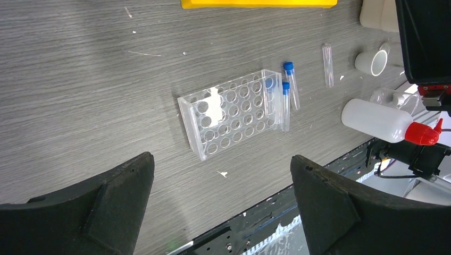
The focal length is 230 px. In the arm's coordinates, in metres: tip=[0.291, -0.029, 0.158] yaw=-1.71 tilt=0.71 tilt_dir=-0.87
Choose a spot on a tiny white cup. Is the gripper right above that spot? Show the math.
Tiny white cup: at (372, 59)
Spot straight below the gripper: (161, 105)
Offset right in the image ≈ 0.356 m
Offset up in the image ≈ 0.040 m
Image right, in the arm's axes = (cos(yaw), sin(yaw)) = (cos(-1.71), sin(-1.71)) = (-0.139, -0.990)
Image up, in the arm's axes = (-sin(yaw), cos(yaw)) = (0.990, -0.139)
Move = offset right × image right + offset up × image up = 0.356 × (-0.139, -0.990) + 0.040 × (0.990, -0.139) = (-0.010, -0.358) m
New position = tip + move = (0.291, -0.029) + (-0.010, -0.358) = (0.281, -0.387) m
Length of the move = √((-0.010)² + (-0.358)²) = 0.358 m
Lined up (within 0.02 m)? 0.358 ≥ 0.02, so no
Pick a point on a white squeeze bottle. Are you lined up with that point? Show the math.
White squeeze bottle: at (384, 122)
Spot straight below the gripper: (161, 105)
Offset right in the image ≈ 0.363 m
Offset up in the image ≈ -0.063 m
Image right, in the arm's axes = (cos(yaw), sin(yaw)) = (cos(-1.71), sin(-1.71)) = (-0.139, -0.990)
Image up, in the arm's axes = (-sin(yaw), cos(yaw)) = (0.990, -0.139)
Move = offset right × image right + offset up × image up = 0.363 × (-0.139, -0.990) + (-0.063) × (0.990, -0.139) = (-0.113, -0.351) m
New position = tip + move = (0.291, -0.029) + (-0.113, -0.351) = (0.178, -0.380) m
Length of the move = √((-0.113)² + (-0.351)²) = 0.369 m
Lined up (within 0.02 m)? 0.369 ≥ 0.02, so no
